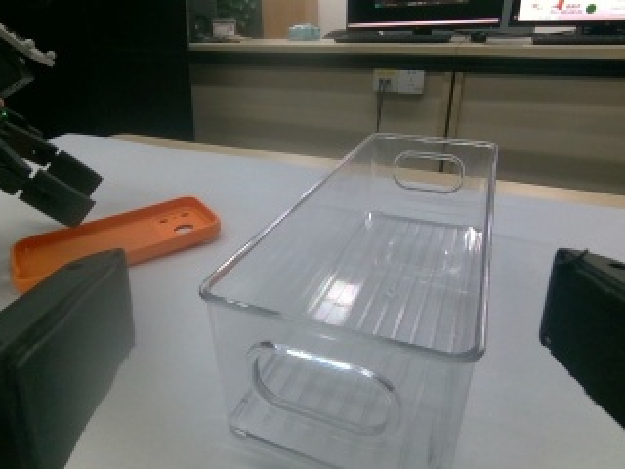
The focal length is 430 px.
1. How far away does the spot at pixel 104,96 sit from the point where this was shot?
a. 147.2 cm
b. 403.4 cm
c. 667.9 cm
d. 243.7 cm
a
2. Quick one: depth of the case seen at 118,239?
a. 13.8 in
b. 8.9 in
a
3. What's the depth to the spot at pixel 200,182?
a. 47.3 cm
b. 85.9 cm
a
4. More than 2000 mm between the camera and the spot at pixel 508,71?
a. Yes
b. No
b
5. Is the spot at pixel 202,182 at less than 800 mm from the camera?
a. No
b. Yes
b
